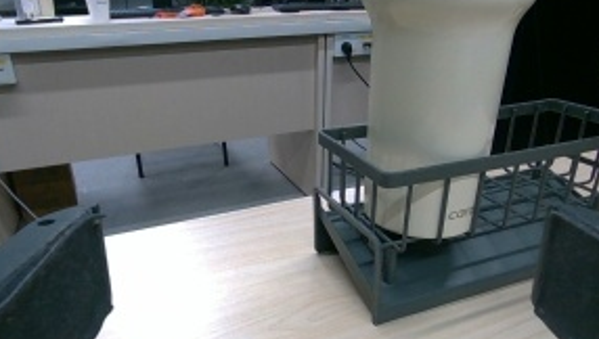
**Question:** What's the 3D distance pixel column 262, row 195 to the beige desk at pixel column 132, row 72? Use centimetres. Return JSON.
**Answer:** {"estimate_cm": 79.6}

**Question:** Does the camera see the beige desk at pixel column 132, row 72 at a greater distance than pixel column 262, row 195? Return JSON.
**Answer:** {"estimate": false}

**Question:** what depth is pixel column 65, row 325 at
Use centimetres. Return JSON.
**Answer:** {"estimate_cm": 7.4}

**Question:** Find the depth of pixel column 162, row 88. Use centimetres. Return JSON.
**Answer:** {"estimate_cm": 143.9}

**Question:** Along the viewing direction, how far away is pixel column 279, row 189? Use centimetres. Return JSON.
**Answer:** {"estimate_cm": 203.2}

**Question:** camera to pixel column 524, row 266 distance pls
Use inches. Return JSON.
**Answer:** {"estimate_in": 12.9}

